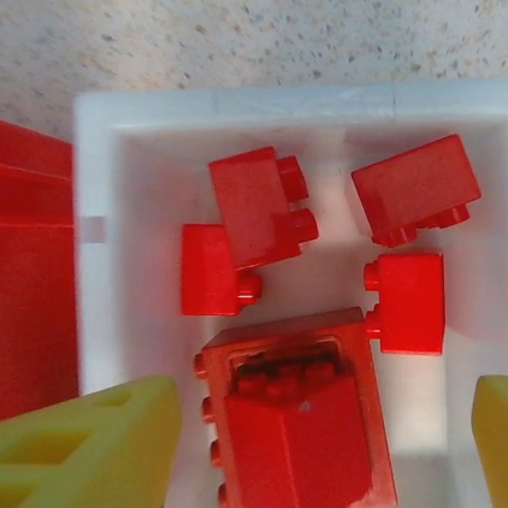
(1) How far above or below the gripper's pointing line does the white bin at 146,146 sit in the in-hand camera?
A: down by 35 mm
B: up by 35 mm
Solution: B: up by 35 mm
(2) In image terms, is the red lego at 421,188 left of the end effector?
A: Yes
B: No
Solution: B: No
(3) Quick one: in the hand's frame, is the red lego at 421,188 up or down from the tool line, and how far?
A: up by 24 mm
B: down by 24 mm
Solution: A: up by 24 mm
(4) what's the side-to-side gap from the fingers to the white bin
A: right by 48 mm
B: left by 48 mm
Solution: B: left by 48 mm
